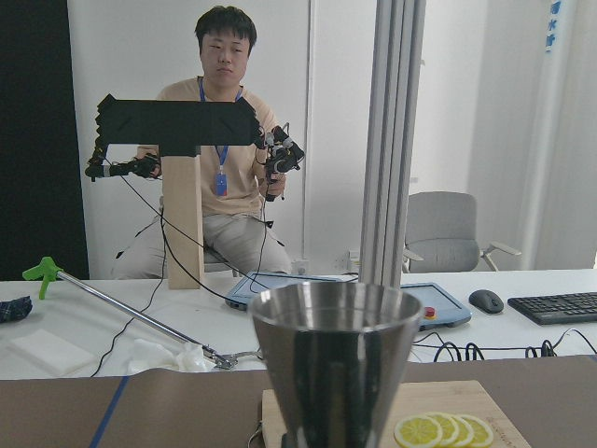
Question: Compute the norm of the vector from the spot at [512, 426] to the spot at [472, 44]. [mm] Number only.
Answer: 2455

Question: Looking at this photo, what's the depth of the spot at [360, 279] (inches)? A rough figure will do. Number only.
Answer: 26

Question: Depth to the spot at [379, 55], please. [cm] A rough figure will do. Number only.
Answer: 59

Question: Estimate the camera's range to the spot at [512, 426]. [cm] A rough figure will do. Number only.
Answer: 57

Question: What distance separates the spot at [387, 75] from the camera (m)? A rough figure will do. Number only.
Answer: 0.59

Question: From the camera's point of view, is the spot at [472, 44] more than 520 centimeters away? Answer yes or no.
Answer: No

